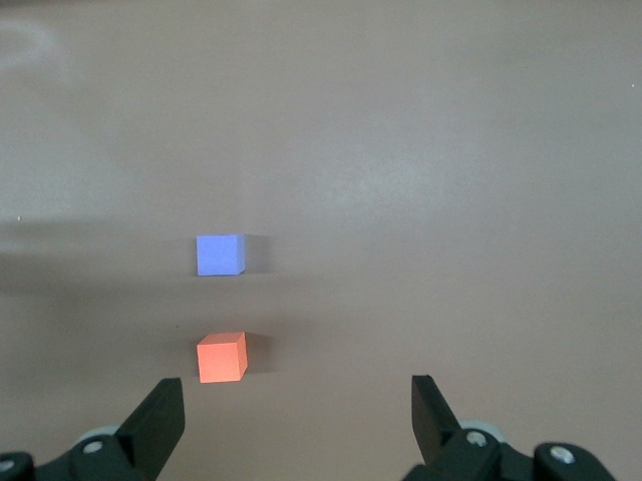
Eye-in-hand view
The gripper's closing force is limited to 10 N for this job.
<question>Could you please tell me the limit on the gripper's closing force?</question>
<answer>10 N</answer>
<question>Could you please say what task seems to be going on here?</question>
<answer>The open gripper seems to be getting ready to pick up or move one of the small cubes.</answer>
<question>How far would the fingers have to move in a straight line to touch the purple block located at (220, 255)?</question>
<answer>about 44.3 cm</answer>
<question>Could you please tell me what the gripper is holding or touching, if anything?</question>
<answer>Nothing</answer>
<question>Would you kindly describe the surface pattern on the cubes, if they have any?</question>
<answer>Plain, with no pattern</answer>
